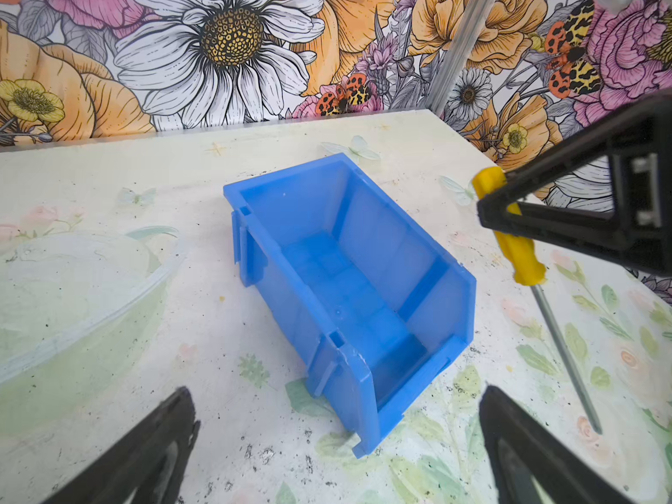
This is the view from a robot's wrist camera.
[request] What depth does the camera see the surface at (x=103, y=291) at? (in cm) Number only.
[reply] 31
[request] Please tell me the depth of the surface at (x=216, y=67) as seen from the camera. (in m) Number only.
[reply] 0.49
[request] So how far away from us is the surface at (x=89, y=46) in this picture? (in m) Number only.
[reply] 0.39
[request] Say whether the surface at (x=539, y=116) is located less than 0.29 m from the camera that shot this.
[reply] No.
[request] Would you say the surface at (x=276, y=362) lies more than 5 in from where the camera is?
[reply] Yes.
